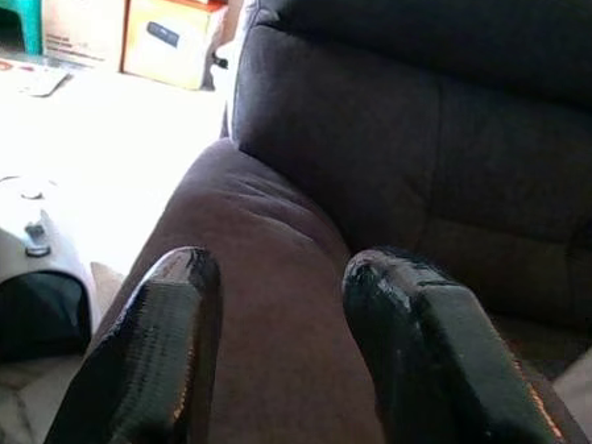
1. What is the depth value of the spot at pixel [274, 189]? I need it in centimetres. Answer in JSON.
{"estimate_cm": 69.5}
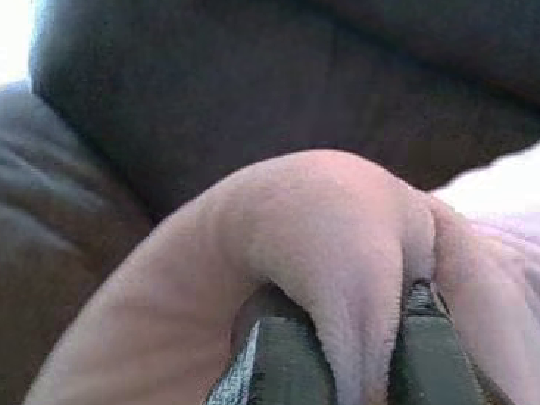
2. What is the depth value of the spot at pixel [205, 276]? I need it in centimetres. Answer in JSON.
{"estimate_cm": 10.3}
